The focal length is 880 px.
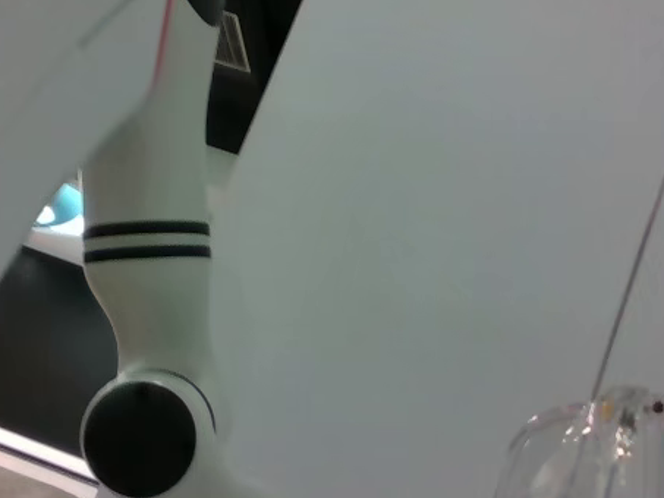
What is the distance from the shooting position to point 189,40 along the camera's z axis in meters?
0.471

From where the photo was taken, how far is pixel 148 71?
418 mm

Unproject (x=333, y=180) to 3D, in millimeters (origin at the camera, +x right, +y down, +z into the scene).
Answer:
(1, -66, 859)

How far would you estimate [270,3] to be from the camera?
11.759 feet

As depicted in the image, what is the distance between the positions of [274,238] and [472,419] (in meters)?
0.247

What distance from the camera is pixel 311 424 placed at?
0.777m

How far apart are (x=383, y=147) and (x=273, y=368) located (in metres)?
0.242

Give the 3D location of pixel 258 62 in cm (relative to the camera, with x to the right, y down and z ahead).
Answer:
(-31.1, -79.2, 378.6)

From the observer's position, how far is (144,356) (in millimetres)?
431

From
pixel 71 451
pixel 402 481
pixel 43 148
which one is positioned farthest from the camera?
pixel 71 451

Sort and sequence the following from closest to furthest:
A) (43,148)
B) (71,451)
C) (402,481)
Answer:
(43,148) → (402,481) → (71,451)

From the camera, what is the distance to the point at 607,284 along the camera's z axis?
80.1 centimetres

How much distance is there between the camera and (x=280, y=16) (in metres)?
3.631

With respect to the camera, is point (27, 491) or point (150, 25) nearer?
point (150, 25)

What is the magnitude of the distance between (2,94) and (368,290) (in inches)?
21.43

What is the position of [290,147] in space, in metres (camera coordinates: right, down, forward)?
(-0.040, -0.100, 0.876)

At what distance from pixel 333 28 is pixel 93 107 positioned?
58.2cm

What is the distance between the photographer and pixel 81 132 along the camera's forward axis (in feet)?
1.200

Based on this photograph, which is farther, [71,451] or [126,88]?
[71,451]

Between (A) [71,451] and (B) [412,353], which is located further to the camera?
(A) [71,451]

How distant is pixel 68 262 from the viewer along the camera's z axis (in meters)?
4.484

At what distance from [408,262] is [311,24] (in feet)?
0.918

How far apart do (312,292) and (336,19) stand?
0.294 meters
